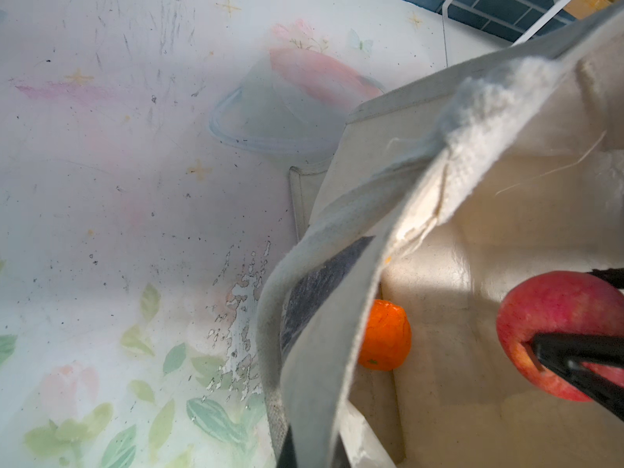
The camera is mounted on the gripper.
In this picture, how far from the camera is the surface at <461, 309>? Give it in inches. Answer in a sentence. The depth of the surface at <461, 309> is 10 inches.
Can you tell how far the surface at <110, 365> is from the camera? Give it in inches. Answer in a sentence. The estimated depth of the surface at <110, 365> from the camera is 8 inches.
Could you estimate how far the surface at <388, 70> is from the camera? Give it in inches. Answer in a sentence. The z-distance from the camera to the surface at <388, 70> is 17 inches.
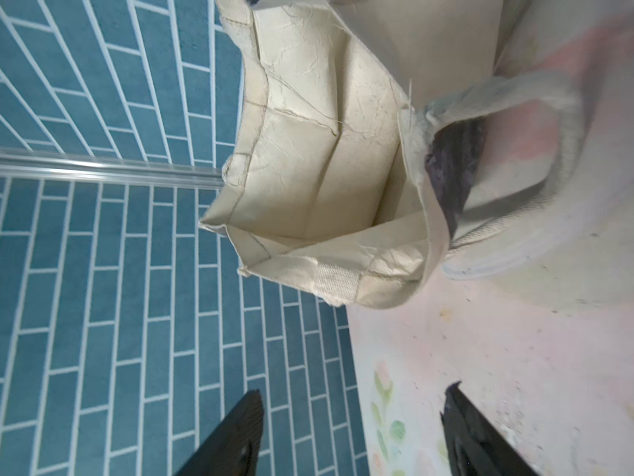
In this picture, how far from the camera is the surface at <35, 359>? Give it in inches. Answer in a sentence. The depth of the surface at <35, 359> is 18 inches.
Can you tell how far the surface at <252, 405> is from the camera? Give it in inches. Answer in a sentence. The estimated depth of the surface at <252, 405> from the camera is 3 inches.
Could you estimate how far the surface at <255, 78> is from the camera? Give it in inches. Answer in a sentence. The z-distance from the camera to the surface at <255, 78> is 13 inches.
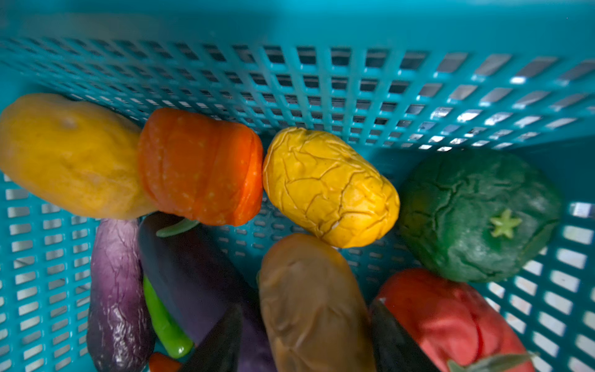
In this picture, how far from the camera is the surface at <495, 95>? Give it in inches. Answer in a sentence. The depth of the surface at <495, 95> is 3 inches.
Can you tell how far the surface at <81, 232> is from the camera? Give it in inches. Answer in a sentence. The estimated depth of the surface at <81, 232> from the camera is 6 inches.
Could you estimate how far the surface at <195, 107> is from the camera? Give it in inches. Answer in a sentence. The z-distance from the camera to the surface at <195, 107> is 5 inches.
